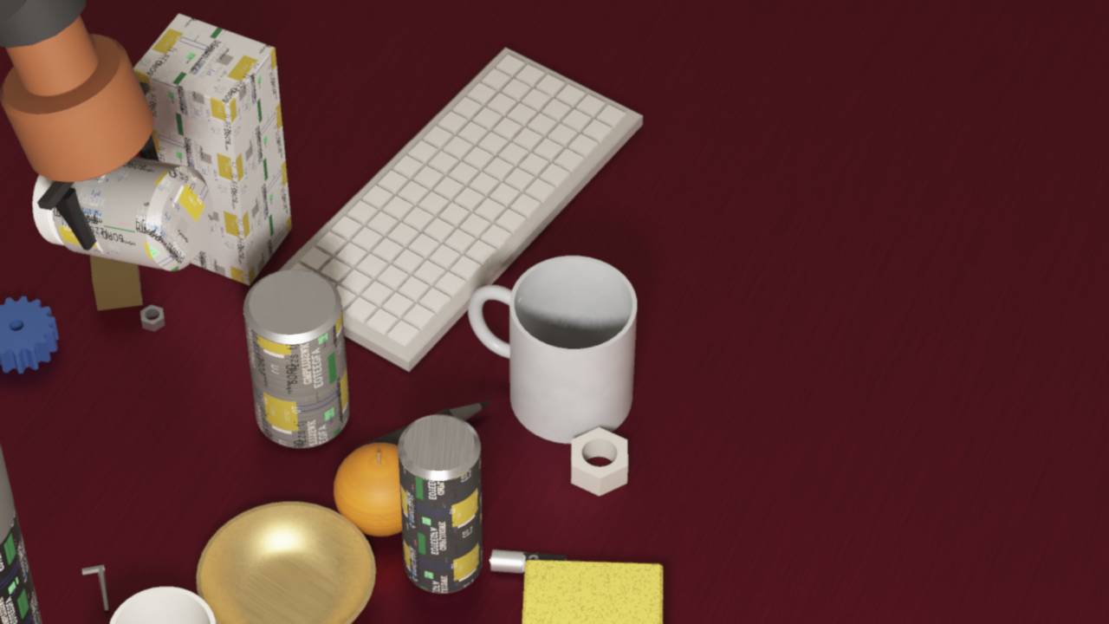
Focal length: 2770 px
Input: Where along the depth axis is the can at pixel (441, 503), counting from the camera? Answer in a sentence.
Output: The picture puts the can at pixel (441, 503) at a depth of 1.8 m.
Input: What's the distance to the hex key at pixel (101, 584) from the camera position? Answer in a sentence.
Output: In camera coordinates, the hex key at pixel (101, 584) has a depth of 1.9 m.
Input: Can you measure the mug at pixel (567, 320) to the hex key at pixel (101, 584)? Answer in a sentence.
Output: As the crow flies, the mug at pixel (567, 320) to the hex key at pixel (101, 584) is 0.4 m.
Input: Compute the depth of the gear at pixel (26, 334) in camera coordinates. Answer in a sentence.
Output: Along the camera's viewing axis, the gear at pixel (26, 334) is 2.0 m out.
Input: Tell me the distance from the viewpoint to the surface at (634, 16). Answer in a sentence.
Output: In this image, the depth of the surface at (634, 16) is roughly 2.2 m.
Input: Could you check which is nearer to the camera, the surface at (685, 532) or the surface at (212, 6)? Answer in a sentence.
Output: In this photo, of the surface at (685, 532) and the surface at (212, 6), the one closer to the camera is the surface at (685, 532).
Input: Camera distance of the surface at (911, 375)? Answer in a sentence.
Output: From the viewpoint of this photo, the surface at (911, 375) is 2.0 m away.
